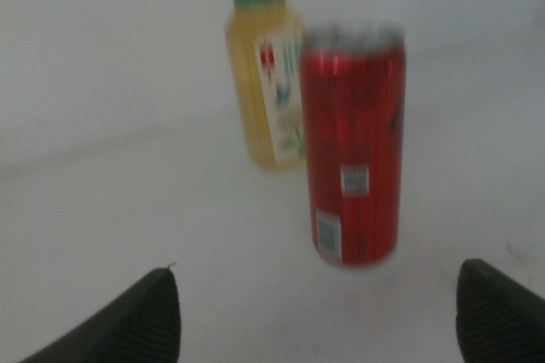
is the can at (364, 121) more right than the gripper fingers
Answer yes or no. yes
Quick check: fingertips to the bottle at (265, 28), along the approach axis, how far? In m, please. approx. 0.271 metres
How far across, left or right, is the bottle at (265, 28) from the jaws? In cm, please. left 3.1 centimetres
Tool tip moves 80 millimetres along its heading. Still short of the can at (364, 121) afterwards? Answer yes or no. yes
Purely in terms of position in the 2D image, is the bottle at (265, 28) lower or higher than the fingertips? higher
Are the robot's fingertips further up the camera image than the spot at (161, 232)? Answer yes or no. no
